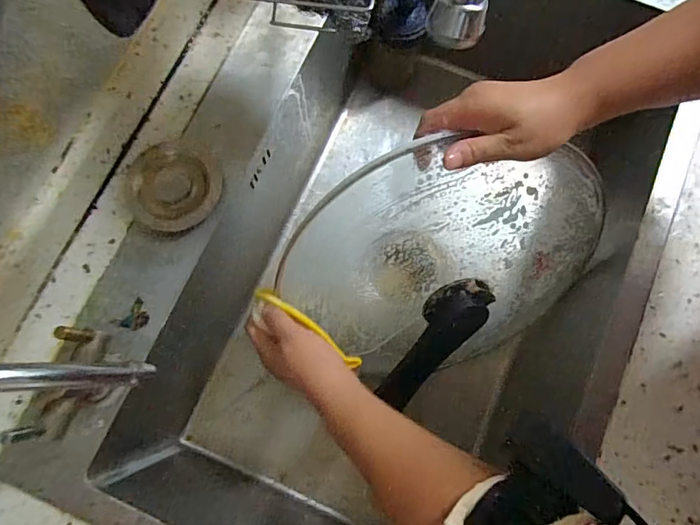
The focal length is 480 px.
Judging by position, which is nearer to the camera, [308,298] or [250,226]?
[308,298]

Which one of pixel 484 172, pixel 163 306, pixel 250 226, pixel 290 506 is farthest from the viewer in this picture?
pixel 250 226

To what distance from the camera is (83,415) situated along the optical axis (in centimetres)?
38.4

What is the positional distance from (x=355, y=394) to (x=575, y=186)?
0.257 meters

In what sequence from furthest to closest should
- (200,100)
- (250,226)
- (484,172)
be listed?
(250,226) > (200,100) > (484,172)

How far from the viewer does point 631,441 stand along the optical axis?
1.331 feet

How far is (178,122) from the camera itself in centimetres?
45.9

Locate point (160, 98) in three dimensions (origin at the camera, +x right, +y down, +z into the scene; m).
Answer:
(-0.182, -0.158, 0.465)

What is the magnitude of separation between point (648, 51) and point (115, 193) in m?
0.436

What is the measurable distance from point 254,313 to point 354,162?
28.7cm

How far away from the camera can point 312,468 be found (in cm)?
62.0

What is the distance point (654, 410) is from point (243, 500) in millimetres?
406

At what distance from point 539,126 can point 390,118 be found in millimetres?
364

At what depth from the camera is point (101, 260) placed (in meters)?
0.431

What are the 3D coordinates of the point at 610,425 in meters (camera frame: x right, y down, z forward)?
(0.221, 0.139, 0.410)

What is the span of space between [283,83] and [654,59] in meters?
0.312

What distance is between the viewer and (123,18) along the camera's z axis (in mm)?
203

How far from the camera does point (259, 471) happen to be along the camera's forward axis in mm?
565

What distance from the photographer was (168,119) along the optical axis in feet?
1.512

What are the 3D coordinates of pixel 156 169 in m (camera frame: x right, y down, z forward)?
(-0.172, -0.082, 0.429)

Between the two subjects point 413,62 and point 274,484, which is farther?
point 413,62

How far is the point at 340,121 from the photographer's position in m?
0.666

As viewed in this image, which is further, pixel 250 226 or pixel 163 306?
pixel 250 226
